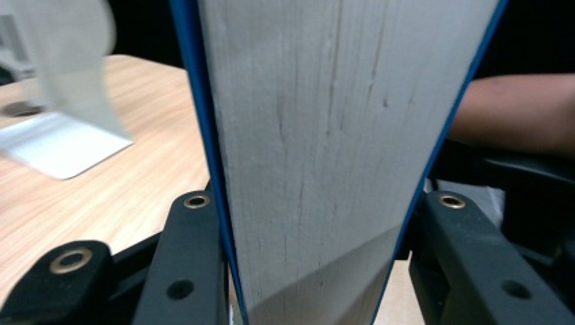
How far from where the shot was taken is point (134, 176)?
304mm

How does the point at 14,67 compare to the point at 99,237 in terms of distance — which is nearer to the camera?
the point at 99,237

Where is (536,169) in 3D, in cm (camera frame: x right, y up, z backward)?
(28.4, -0.8, -33.4)

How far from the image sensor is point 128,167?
314 mm

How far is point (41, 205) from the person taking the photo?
0.258 meters

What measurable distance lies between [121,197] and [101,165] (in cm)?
5.8

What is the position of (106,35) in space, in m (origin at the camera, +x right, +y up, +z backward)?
(-0.178, 0.125, -0.287)

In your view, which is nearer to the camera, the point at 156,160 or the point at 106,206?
the point at 106,206

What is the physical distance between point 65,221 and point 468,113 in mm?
432

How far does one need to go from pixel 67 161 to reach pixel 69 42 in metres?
0.127

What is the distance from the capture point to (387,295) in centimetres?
22.9

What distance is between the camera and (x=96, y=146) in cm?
33.3

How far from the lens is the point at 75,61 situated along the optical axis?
1.049ft

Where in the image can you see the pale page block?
(326, 136)

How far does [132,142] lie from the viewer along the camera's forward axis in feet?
1.144

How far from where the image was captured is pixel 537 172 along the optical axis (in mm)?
331

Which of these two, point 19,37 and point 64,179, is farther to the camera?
point 19,37

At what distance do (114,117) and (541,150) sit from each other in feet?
1.662
